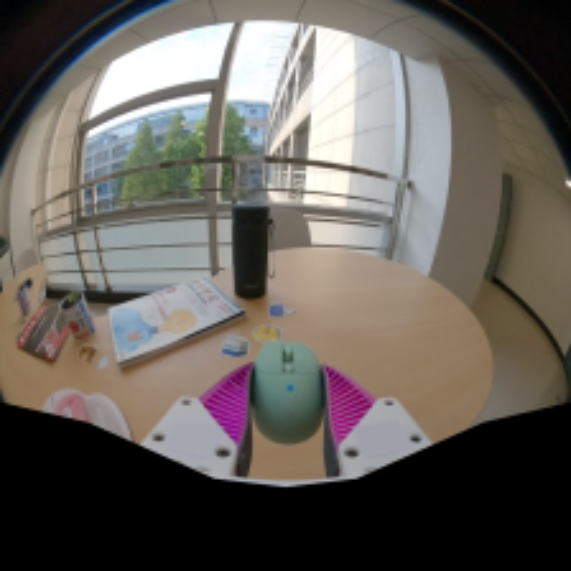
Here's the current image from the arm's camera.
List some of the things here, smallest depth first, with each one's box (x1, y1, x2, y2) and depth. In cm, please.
white book: [107, 278, 245, 367], 37.6 cm
small sticker: [222, 336, 250, 357], 38.5 cm
small sticker: [252, 324, 280, 344], 41.6 cm
black bottle: [232, 204, 270, 298], 45.2 cm
small sticker: [270, 303, 296, 316], 49.5 cm
white chair: [270, 206, 311, 250], 125.8 cm

